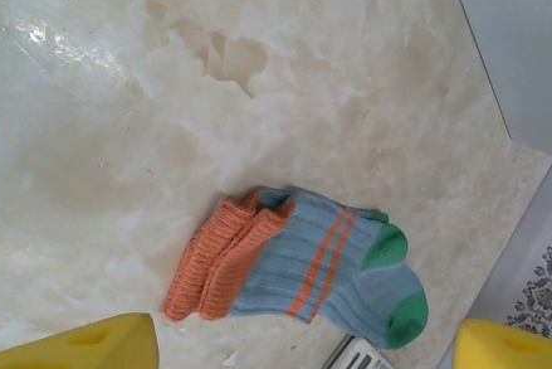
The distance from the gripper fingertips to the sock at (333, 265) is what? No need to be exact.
Looks like 28 cm.
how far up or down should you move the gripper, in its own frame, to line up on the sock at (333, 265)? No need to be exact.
Move the gripper 16 cm down.
